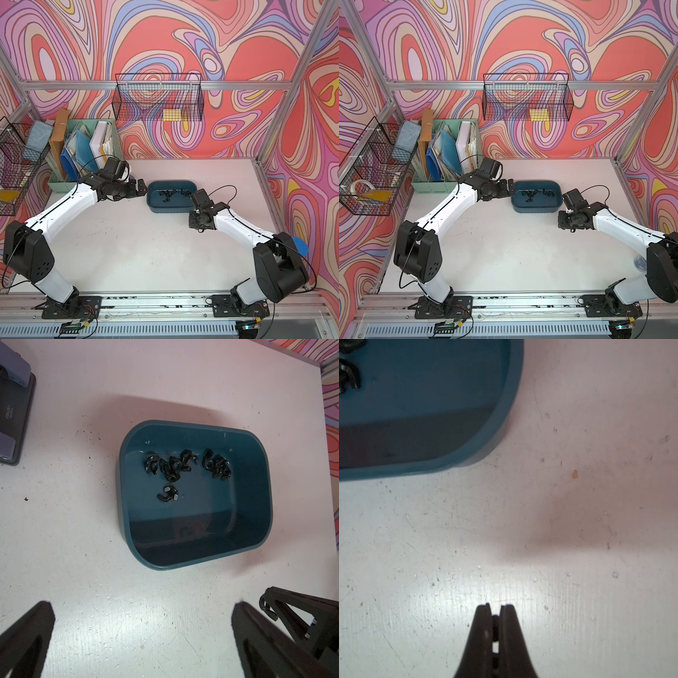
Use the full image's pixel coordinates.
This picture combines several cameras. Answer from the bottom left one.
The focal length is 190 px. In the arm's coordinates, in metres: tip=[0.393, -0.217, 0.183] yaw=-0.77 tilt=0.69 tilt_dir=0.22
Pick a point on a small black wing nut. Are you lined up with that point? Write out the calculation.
Small black wing nut: at (266, 606)
Spot straight below the gripper: (89, 558)
Error right in the picture ≈ 0.271 m
Error up in the picture ≈ -0.083 m
Picture right, in the arm's axes = (cos(yaw), sin(yaw)) = (cos(-0.77), sin(-0.77)) = (0.718, -0.696)
Picture up, in the arm's axes = (-sin(yaw), cos(yaw)) = (0.696, 0.718)
Move = error right * picture right + error up * picture up = 0.271 * (0.718, -0.696) + (-0.083) * (0.696, 0.718) = (0.137, -0.248) m
New position = tip + move = (0.393, -0.217) + (0.137, -0.248) = (0.530, -0.465) m
Length of the move = sqrt(0.137^2 + (-0.248)^2) = 0.283 m
Lined up (within 0.02 m)? 0.283 >= 0.02, so no
